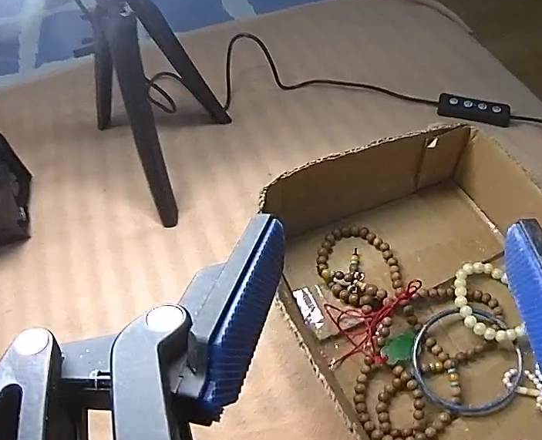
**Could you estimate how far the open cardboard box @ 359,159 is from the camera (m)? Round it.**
0.31 metres.

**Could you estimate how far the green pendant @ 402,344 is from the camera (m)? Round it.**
0.28 metres.

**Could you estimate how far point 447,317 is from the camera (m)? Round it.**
0.29 metres.

